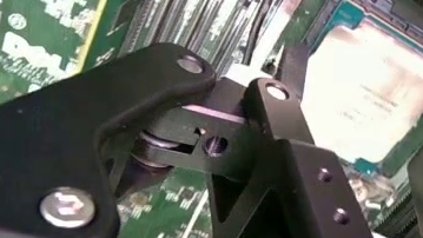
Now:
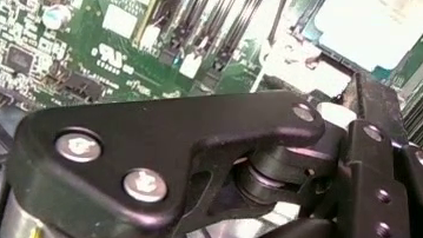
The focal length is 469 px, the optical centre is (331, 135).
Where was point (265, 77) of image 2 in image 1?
hidden
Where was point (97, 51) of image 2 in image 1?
hidden
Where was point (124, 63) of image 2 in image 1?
hidden
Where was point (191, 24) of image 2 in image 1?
hidden
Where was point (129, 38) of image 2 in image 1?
hidden
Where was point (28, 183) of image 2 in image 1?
out of view
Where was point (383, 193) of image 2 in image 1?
on the gripper
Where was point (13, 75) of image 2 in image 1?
out of view
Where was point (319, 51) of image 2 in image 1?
hidden
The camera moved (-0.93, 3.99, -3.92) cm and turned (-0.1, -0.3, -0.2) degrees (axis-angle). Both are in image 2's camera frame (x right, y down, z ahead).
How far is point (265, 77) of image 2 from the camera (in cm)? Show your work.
Same point in image 1: hidden, so can't triangulate
Estimated depth ≈ 22.4 cm
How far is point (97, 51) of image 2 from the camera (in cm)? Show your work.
Same point in image 1: hidden, so can't triangulate
Estimated depth ≈ 22.3 cm
